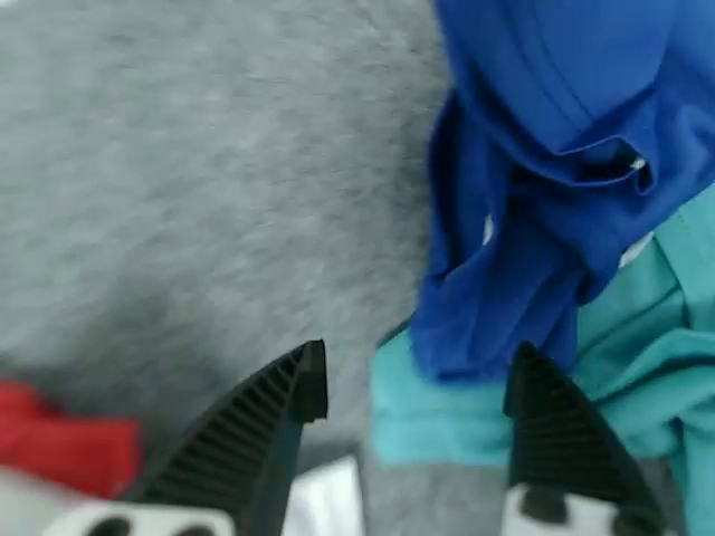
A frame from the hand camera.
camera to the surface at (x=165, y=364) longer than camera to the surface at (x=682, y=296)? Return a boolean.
true
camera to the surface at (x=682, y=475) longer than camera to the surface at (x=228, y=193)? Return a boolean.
false
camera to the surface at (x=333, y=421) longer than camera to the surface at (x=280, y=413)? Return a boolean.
true
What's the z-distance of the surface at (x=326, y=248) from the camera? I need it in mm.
227 mm
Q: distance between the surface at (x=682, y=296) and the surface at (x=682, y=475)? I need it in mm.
66 mm
